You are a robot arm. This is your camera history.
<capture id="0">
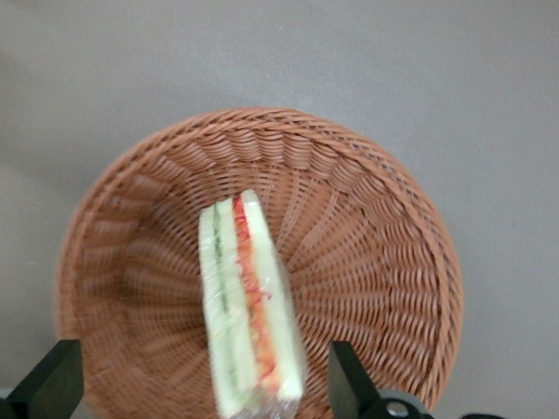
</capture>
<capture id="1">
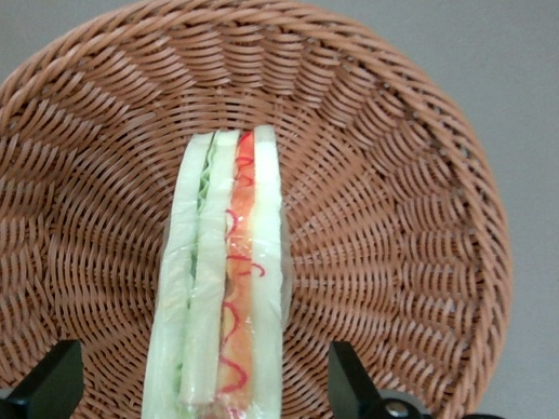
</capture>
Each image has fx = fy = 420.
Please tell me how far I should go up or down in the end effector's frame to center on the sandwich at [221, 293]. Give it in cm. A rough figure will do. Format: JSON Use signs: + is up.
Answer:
{"up_cm": 2}
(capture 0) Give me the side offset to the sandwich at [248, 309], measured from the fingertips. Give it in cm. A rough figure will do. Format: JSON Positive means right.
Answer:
{"right_cm": 2}
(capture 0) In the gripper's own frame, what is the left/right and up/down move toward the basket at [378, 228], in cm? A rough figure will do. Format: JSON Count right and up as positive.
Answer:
{"right_cm": 12, "up_cm": 1}
